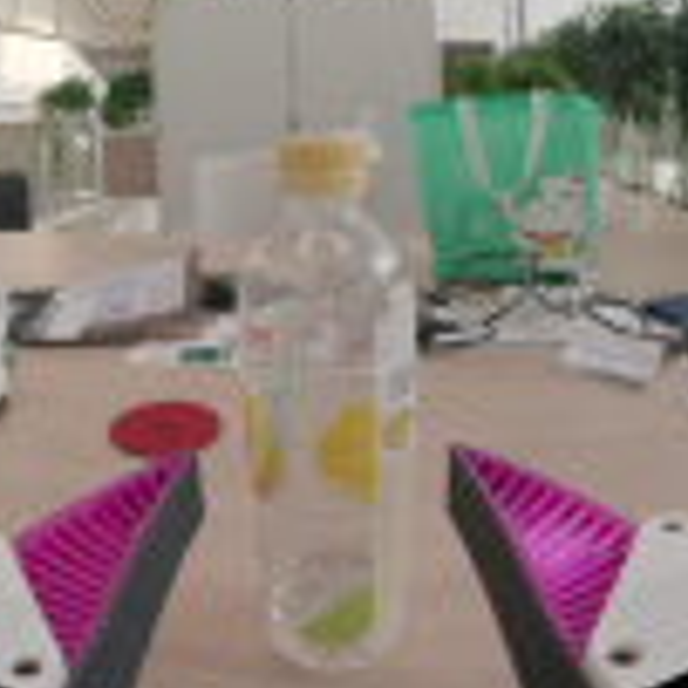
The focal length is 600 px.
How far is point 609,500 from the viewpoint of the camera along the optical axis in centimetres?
34.3

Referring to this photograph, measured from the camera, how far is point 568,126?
2.314 feet

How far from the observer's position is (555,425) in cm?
44.0

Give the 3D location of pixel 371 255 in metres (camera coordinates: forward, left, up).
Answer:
(0.191, -0.009, 0.028)

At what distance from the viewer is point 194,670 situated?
235 mm

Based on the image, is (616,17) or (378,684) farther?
(616,17)

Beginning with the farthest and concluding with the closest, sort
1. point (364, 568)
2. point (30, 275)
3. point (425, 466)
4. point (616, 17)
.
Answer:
point (616, 17), point (30, 275), point (425, 466), point (364, 568)

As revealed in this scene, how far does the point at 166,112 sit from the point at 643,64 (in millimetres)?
3329

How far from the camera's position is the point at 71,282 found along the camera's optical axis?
0.849 meters

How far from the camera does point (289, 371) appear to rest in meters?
0.190

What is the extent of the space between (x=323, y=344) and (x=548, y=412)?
32.9cm

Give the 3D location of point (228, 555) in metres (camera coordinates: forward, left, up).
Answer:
(0.318, 0.063, -0.121)

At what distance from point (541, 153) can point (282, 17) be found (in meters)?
2.641

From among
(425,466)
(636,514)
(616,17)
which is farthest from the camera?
(616,17)

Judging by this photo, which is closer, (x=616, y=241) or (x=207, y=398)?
(x=207, y=398)

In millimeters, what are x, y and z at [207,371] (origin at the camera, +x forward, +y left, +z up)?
(556, 128, -28)

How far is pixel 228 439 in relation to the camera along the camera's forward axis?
1.447 ft

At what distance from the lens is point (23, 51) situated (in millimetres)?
4512

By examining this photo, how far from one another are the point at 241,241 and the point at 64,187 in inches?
122.76

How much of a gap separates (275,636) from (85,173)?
3.887 m

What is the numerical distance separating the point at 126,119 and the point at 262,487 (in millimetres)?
3567

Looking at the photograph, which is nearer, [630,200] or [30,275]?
[30,275]

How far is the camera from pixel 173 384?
1.733ft
